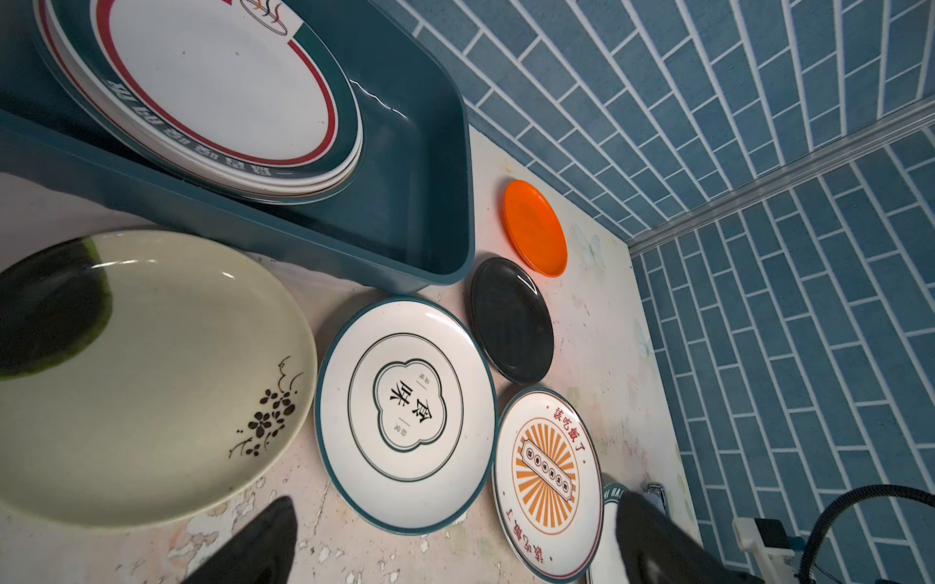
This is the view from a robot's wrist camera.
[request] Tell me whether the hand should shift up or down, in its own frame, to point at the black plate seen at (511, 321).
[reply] Down
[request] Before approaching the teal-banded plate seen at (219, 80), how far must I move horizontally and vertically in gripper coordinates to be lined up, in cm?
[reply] Left by 17 centimetres, up by 13 centimetres
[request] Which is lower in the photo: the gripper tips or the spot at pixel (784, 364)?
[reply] The gripper tips
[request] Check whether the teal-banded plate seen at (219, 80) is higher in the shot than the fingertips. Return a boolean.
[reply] True
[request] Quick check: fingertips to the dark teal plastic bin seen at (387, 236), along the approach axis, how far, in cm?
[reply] 26 centimetres
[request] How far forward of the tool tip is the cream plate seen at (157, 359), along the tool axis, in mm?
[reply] 100 millimetres
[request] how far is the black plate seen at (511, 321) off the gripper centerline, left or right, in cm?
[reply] Right by 8 centimetres
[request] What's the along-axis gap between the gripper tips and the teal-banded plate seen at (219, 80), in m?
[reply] 0.22 metres
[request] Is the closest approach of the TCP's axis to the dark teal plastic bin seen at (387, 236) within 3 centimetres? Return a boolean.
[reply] False
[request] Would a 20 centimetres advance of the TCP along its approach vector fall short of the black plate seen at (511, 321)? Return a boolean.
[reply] True
